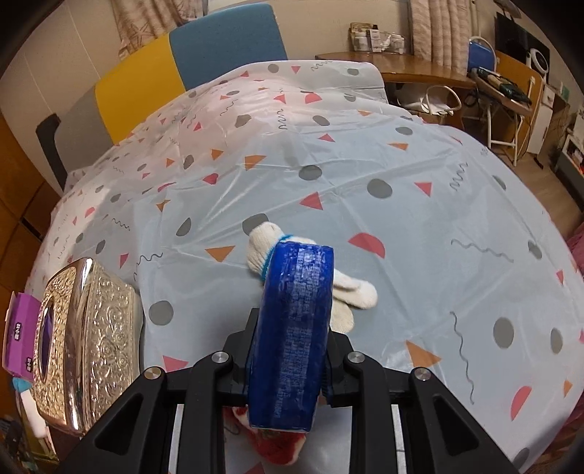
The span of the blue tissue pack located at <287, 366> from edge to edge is 27 mm.
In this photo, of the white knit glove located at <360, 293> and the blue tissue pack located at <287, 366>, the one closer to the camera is the blue tissue pack.
